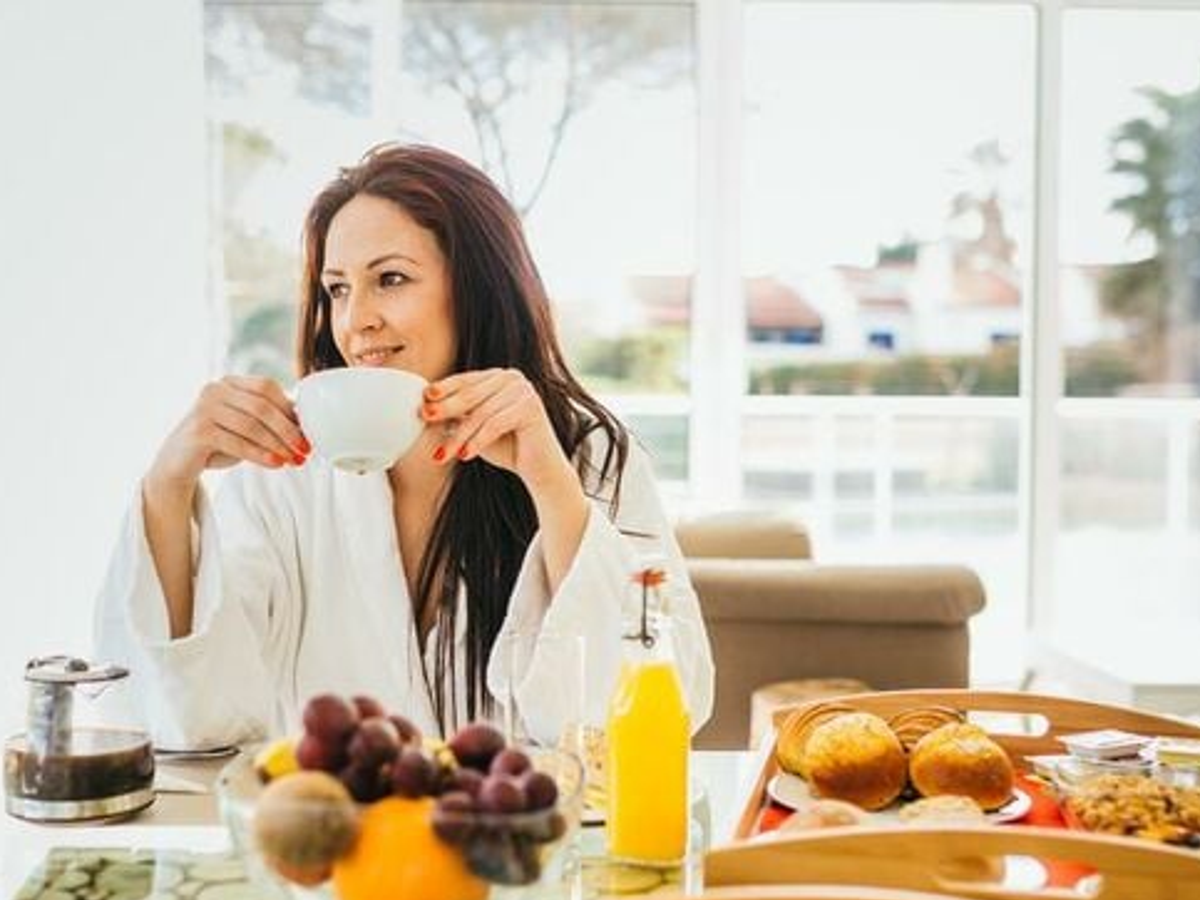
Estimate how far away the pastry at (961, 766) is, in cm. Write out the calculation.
Endpoints: (908, 768), (1015, 768)
True size ~ 7.7 cm
Size in the image = 1015 - 908 = 107 px
Focal length ~ 1490 px
Distance from the camera = focal length * true size / size in the image = 1490 * 7.7 / 107 = 107.2 cm
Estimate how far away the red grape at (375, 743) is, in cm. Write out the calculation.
Endpoints: (348, 743), (403, 743)
True size ~ 2.7 cm
Size in the image = 403 - 348 = 55 px
Distance from the camera = focal length * true size / size in the image = 1490 * 2.7 / 55 = 73.1 cm
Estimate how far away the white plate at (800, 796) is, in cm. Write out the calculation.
Endpoints: (764, 794), (1037, 804)
True size ~ 19.9 cm
Size in the image = sqrt((1037 - 764)**2 + (804 - 794)**2) = 273 px
Distance from the camera = focal length * true size / size in the image = 1490 * 19.9 / 273 = 108.6 cm
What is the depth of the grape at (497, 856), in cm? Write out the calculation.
Endpoints: (464, 859), (540, 859)
True size ~ 3.8 cm
Size in the image = 540 - 464 = 76 px
Distance from the camera = focal length * true size / size in the image = 1490 * 3.8 / 76 = 74.5 cm
